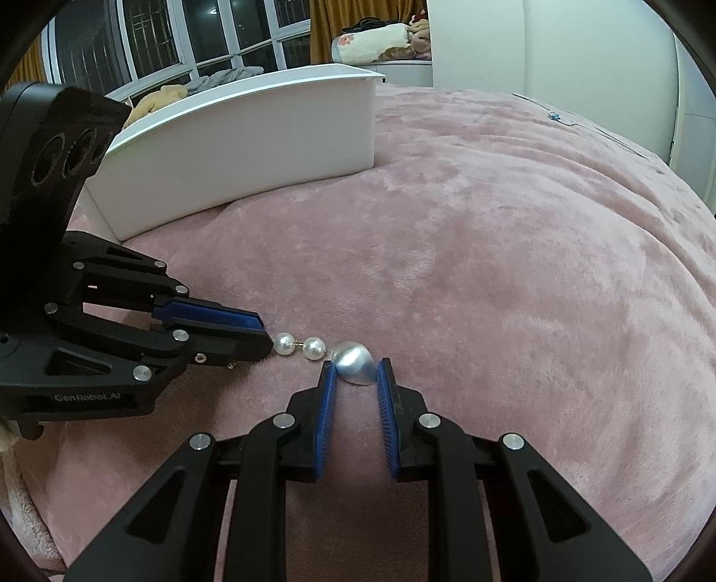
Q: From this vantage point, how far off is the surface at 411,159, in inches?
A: Looks like 9.3 in.
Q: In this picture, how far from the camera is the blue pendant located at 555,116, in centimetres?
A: It's about 28.7 cm away.
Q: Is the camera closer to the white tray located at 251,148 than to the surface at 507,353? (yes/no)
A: No.
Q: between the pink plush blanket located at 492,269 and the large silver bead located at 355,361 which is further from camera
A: the pink plush blanket
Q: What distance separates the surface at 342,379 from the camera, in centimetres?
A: 12.0 cm from the camera.
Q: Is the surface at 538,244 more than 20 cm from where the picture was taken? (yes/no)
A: No.
